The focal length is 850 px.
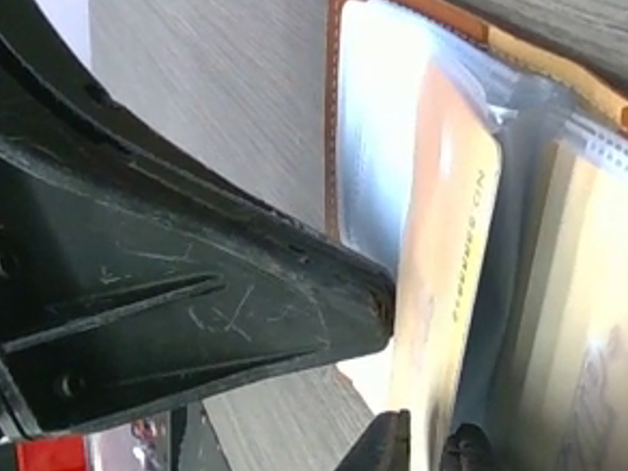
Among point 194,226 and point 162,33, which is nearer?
point 194,226

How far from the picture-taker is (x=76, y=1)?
0.736m

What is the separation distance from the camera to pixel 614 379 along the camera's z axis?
0.352 feet

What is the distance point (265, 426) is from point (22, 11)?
17.4 centimetres

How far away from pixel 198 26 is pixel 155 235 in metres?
0.207

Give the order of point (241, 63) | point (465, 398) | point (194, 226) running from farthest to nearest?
point (241, 63), point (194, 226), point (465, 398)

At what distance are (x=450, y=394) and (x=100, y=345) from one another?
0.089 m

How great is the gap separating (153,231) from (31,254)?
2.8 cm

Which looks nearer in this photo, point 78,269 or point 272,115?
point 78,269

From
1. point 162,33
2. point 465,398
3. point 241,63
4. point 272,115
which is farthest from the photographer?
point 162,33

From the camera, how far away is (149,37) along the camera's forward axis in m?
0.468

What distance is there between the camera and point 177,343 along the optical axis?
0.187 metres

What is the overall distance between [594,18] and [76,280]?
117 millimetres

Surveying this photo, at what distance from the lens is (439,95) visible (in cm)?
14.6

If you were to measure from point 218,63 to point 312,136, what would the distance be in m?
0.107

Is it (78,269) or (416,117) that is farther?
(78,269)

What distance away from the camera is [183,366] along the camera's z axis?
0.189 metres

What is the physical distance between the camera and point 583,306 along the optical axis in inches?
4.46

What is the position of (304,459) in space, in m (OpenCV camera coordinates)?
(-0.003, 0.074, 0.278)

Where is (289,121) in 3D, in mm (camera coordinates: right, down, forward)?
(-7, -34, 267)

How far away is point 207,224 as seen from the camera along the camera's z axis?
0.174m

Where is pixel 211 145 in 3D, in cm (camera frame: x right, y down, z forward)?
(-4.0, -3.6, 35.9)

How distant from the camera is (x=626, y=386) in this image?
0.344ft
